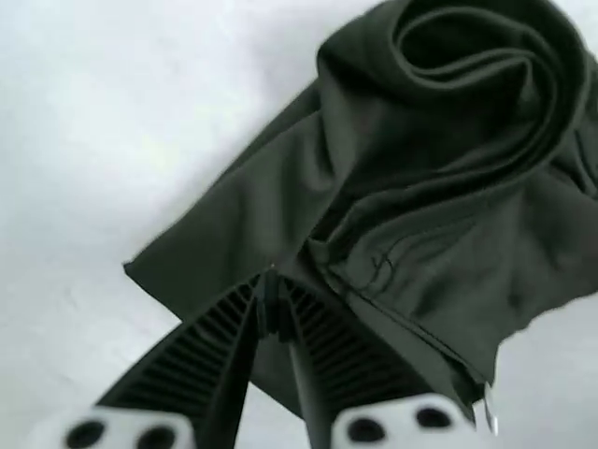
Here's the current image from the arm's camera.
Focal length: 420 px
Question: Which is at a greater distance from the camera, the surface at column 186, row 430 or the surface at column 58, row 302?
Answer: the surface at column 58, row 302

Question: Distance between the surface at column 301, row 424 and the surface at column 58, row 302 please
No need to be exact.
Answer: ~13 cm

Question: Estimate the camera's range to the surface at column 394, row 362. No need to be exact.
Answer: ~9 cm

Question: The surface at column 249, row 287 is how far from the camera? No need to be exact.
Answer: ~12 cm

Question: How far does the camera sit from the surface at column 301, row 424? No need to be exact.
Answer: ~21 cm

